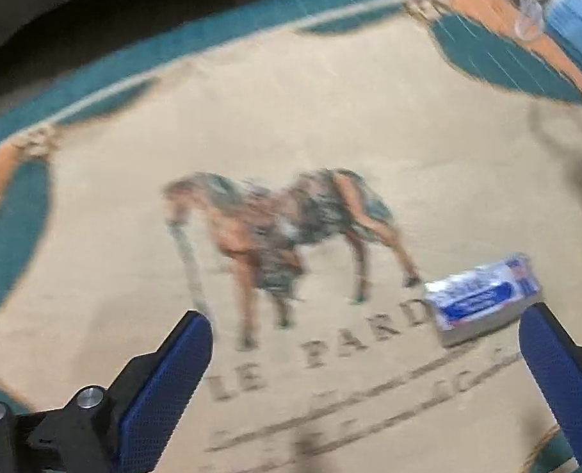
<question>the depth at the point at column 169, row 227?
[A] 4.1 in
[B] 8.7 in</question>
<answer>B</answer>
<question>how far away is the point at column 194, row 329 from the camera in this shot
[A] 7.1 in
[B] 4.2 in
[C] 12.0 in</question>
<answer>B</answer>
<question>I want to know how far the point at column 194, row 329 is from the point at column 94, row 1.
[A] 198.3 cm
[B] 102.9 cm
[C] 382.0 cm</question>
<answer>B</answer>
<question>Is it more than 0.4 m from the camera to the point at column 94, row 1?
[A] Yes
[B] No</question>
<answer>A</answer>
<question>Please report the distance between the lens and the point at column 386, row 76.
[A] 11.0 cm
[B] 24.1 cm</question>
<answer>B</answer>
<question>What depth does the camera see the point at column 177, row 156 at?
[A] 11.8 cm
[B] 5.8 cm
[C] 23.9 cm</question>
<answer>C</answer>
